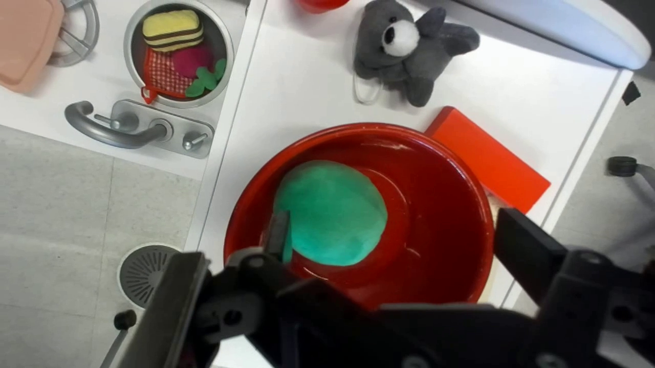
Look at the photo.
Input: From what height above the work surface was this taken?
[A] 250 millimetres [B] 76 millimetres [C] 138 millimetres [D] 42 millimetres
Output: [A]
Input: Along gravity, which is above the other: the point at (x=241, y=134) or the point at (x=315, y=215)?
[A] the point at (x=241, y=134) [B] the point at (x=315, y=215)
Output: [B]
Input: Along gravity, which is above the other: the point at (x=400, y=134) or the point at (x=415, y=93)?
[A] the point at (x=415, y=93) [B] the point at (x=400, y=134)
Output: [B]
